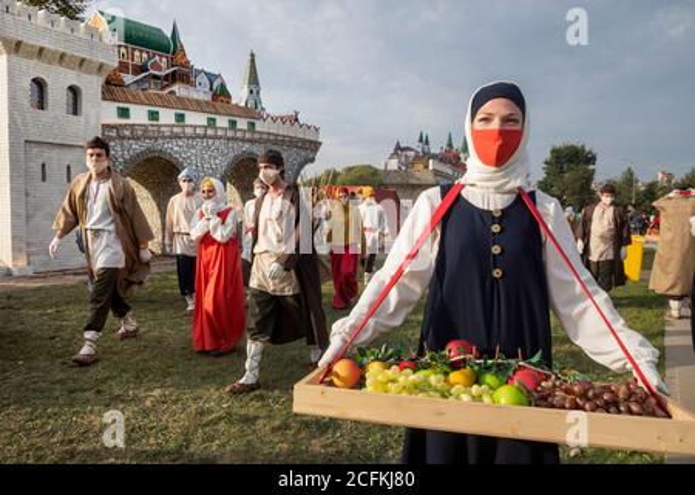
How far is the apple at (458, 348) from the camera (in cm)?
220.3
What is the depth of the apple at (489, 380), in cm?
203.3
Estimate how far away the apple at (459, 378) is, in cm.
204.7
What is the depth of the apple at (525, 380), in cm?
198.7
